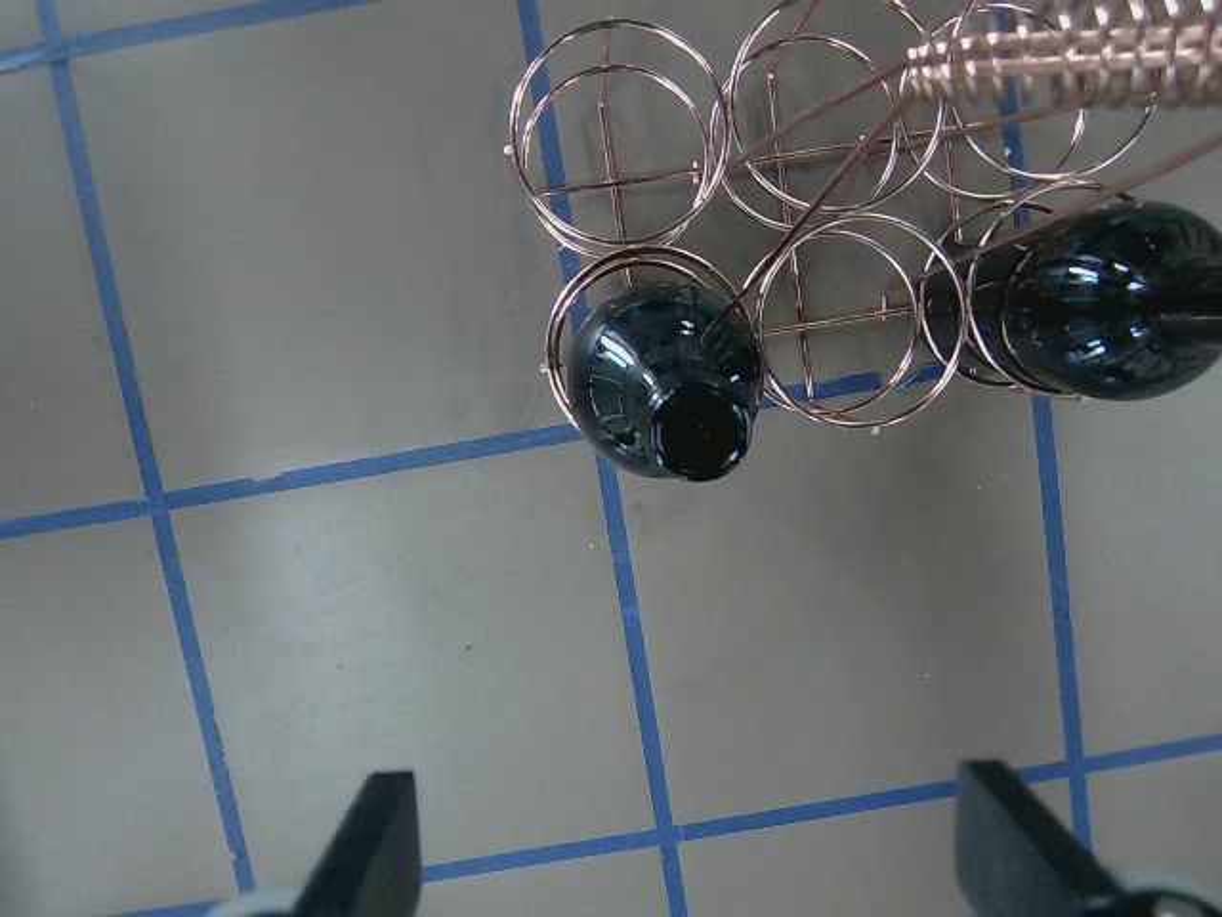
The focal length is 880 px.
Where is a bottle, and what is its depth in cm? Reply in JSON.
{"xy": [663, 381], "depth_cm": 24.2}
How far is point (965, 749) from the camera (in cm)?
50.1
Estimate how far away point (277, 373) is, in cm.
46.9
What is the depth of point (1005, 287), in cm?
34.5
